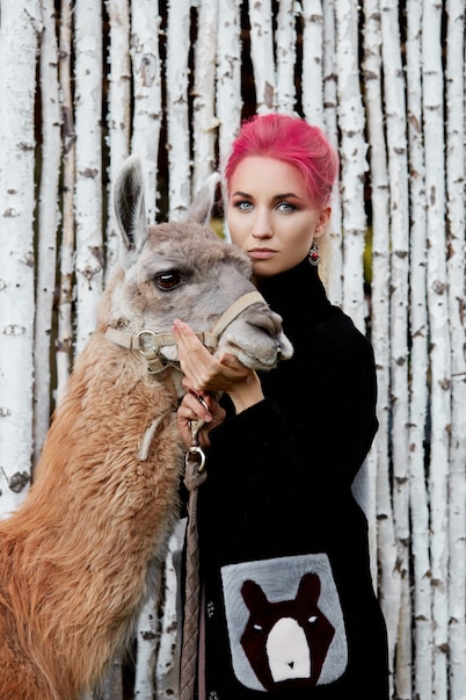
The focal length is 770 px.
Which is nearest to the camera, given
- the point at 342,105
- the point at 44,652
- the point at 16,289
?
the point at 44,652

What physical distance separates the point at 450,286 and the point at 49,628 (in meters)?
2.65

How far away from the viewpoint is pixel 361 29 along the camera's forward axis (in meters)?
3.92

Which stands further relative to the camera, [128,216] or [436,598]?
[436,598]

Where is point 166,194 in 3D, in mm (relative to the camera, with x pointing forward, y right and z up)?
(5021, -434, 1011)

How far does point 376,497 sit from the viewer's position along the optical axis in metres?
3.66

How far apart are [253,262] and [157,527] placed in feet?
2.52

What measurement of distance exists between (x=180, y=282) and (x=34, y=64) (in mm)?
1536

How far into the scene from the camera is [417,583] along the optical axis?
147 inches

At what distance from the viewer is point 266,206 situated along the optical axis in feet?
6.95

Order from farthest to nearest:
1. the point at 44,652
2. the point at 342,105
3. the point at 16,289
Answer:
the point at 342,105 > the point at 16,289 > the point at 44,652

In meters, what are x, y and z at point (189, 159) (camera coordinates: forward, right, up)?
(3.43, -0.19, 0.84)

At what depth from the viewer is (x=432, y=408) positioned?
3.82 m

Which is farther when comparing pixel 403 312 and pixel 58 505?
pixel 403 312

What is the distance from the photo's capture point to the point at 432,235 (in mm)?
3781

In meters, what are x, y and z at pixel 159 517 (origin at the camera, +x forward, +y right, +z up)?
(1.98, -0.19, -0.43)

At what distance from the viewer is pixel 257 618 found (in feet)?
5.99

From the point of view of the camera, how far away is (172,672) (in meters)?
3.34

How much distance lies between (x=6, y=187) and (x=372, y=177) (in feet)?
5.71

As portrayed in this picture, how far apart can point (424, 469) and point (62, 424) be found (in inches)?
92.7

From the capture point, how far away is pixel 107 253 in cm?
334

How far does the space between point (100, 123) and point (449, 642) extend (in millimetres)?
2970

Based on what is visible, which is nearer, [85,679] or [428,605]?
[85,679]
